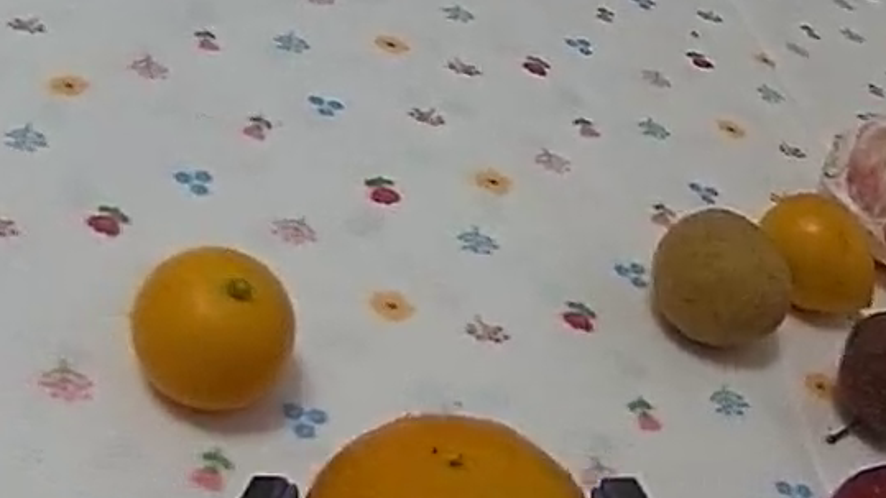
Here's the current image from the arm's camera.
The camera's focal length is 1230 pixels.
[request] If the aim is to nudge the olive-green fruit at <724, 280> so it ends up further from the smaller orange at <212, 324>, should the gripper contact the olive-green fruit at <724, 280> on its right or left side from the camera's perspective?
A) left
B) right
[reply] A
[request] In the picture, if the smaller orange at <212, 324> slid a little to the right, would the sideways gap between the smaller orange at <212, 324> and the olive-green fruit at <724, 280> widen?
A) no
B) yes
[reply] A
